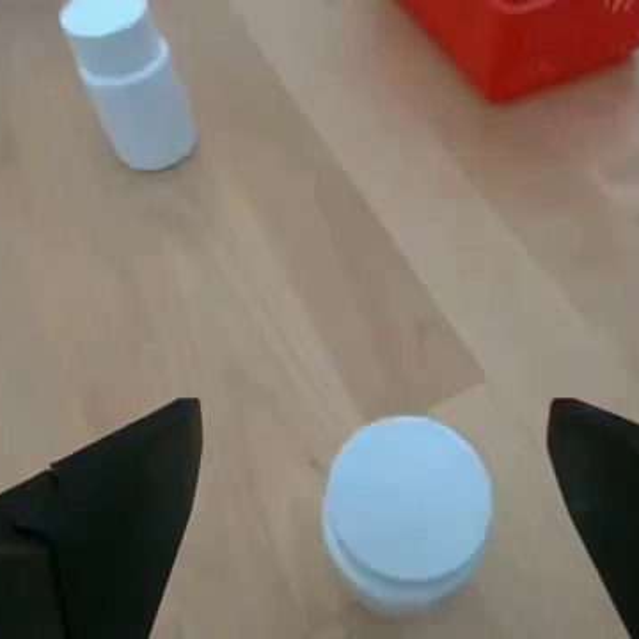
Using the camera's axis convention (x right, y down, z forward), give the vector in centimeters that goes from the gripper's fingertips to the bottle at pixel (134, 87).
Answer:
(-8.7, -11.7, 12.9)
